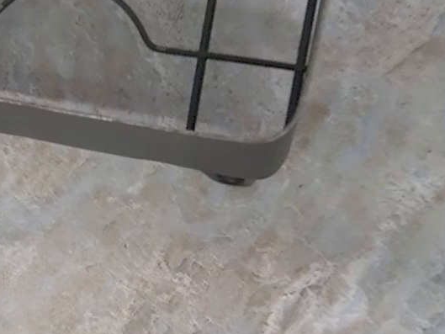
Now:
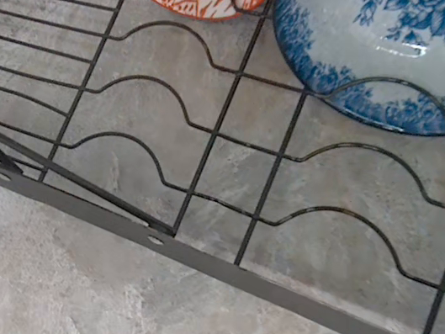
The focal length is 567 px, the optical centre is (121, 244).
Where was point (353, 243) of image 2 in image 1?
[104, 30]
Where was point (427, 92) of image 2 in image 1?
out of view
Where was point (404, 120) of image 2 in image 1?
out of view
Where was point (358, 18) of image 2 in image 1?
out of view
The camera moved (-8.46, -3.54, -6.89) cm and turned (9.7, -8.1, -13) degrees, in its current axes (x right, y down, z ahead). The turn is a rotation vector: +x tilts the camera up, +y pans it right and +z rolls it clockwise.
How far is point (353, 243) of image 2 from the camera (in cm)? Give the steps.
Same point in image 1: (104, 30)
Lens distortion: small, but non-square pixels can throw off triangulation
Depth by eye ≈ 30.0 cm
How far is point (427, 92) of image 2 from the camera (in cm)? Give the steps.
Same point in image 1: out of view, so can't triangulate
Depth by eye ≈ 28.4 cm
